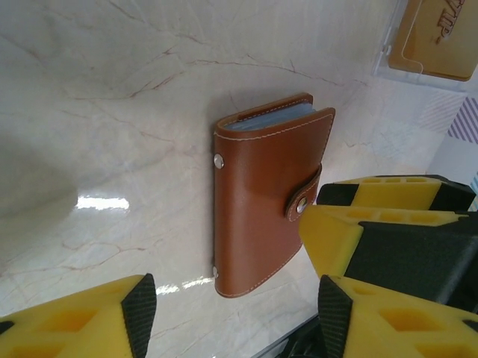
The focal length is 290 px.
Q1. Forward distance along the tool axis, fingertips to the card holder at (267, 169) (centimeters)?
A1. ~5.8 centimeters

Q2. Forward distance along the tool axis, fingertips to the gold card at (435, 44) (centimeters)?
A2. ~15.5 centimeters

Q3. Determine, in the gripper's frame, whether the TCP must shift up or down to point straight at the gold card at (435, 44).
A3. up

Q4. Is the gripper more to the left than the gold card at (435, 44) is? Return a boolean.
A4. true

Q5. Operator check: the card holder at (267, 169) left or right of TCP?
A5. right

